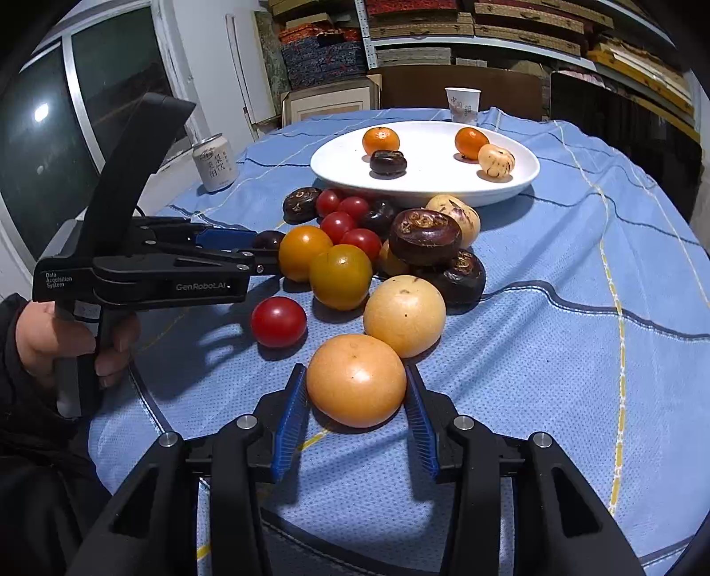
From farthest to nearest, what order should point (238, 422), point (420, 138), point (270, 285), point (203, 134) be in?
point (203, 134)
point (420, 138)
point (270, 285)
point (238, 422)

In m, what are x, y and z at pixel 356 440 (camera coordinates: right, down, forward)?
(0.000, 0.062, 0.111)

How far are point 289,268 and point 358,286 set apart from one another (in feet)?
0.172

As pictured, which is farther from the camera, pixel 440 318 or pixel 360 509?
pixel 440 318

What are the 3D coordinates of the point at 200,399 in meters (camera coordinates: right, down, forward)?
(-0.093, 0.058, 0.135)

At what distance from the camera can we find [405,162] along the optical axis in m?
0.260

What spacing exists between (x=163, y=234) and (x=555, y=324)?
262mm

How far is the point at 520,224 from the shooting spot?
0.203 meters

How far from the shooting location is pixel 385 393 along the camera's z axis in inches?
4.09

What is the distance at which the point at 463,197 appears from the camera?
182mm

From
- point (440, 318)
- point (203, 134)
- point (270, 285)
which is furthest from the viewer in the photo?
point (203, 134)

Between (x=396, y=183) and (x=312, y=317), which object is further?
(x=396, y=183)

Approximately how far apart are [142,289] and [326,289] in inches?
3.85

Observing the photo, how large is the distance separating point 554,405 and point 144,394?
9.78 inches

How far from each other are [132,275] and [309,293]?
11.5cm

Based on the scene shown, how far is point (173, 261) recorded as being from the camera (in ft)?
0.346

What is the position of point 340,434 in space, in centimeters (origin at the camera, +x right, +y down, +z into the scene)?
(-0.8, 6.0, 11.4)

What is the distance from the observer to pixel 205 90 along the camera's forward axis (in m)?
0.948

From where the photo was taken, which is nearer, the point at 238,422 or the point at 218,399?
the point at 238,422

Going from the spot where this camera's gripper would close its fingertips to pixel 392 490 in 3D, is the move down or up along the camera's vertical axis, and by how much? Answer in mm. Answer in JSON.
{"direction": "down", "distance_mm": 41}

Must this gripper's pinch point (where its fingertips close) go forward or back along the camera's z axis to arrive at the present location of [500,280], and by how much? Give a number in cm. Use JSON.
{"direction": "forward", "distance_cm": 3.0}

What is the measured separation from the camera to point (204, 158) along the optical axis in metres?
0.333

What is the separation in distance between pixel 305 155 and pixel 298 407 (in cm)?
42.6

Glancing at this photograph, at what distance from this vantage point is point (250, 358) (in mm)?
153

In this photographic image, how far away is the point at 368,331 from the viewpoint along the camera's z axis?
0.134 meters

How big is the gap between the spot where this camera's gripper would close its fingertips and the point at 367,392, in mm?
27

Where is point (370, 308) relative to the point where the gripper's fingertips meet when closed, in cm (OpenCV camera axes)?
(0.5, -3.3, 0.4)
